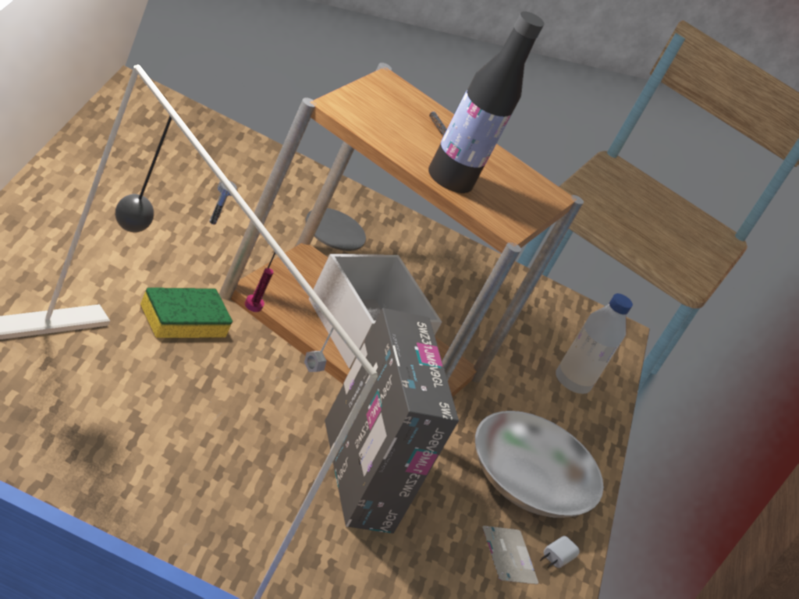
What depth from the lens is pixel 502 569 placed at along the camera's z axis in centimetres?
192.2

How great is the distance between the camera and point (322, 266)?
7.314 feet

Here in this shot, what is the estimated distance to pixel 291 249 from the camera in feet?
7.32

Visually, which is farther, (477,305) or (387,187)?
(387,187)

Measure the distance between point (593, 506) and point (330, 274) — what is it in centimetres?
45.7

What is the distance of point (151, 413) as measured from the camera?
188.8 cm

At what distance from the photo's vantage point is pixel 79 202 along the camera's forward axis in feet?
7.05

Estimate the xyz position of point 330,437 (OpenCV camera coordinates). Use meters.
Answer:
(-0.085, 0.171, 1.972)

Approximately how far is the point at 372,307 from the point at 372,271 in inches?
2.19

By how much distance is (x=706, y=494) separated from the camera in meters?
3.87

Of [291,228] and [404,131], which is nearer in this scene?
[404,131]

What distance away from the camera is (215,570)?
173.9cm

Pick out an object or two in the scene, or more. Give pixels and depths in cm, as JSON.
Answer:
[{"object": "coaster", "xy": [339, 231], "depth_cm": 233.9}]

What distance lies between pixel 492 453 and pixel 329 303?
293mm

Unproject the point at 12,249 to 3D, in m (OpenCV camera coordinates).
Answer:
(-0.490, -0.064, 2.018)

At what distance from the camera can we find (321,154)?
4.37 meters

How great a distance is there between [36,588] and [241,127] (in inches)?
42.17
